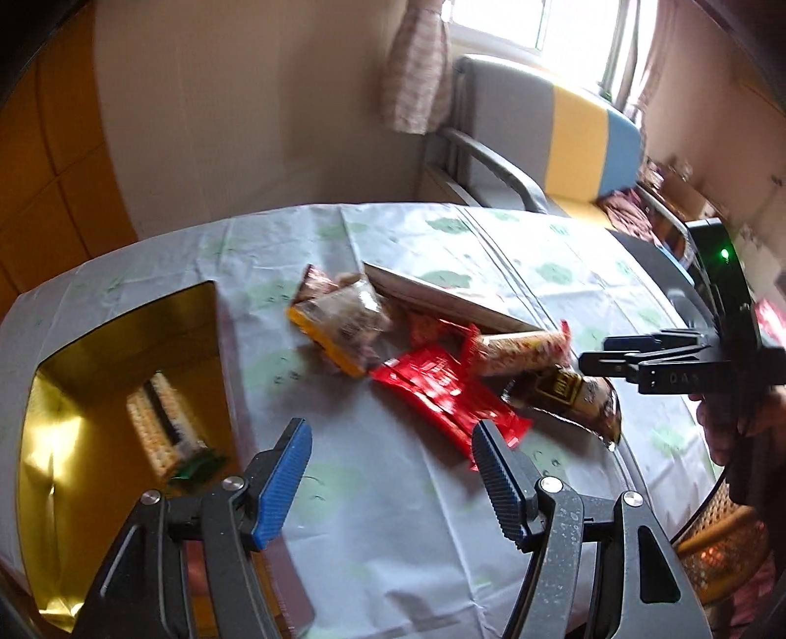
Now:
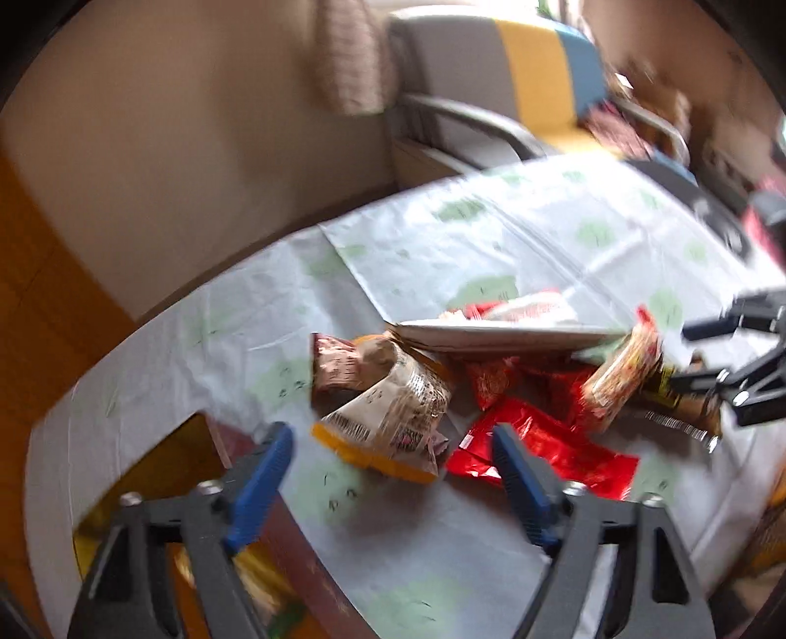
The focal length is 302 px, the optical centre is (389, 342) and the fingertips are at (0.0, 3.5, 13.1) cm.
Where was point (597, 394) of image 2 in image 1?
[486, 342]
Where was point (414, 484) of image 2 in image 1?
[345, 377]
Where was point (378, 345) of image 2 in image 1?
[351, 276]
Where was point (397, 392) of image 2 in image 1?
[353, 298]
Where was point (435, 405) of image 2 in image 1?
[376, 320]
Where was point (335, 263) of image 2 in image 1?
[340, 231]
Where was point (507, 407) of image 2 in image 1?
[431, 350]
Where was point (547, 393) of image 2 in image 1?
[461, 346]
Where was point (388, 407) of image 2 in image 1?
[344, 305]
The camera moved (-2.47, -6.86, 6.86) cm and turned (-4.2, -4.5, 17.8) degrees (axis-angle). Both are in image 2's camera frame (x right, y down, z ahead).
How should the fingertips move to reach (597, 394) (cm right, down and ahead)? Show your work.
Same point in image 1: (486, 342)
Lens distortion: too large to triangulate
Depth: about 13.9 cm
Right of the camera: about 11.7 cm
Down from the camera: about 3.0 cm
Offset = (right, down, depth) - fingertips = (11.7, 3.0, 13.9) - (0.0, 3.5, 13.1) = (11.7, -0.5, 0.8) cm
Between the fingers? no
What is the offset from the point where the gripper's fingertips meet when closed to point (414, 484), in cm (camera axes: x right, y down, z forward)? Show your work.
Same point in image 1: (345, 377)
Lens distortion: too large to triangulate
Depth: about 17.6 cm
Right of the camera: about 1.5 cm
Down from the camera: about 9.0 cm
Offset = (right, down, depth) - fingertips = (1.5, 9.0, 17.6) - (0.0, 3.5, 13.1) = (1.5, 5.5, 4.5) cm
Between the fingers? no
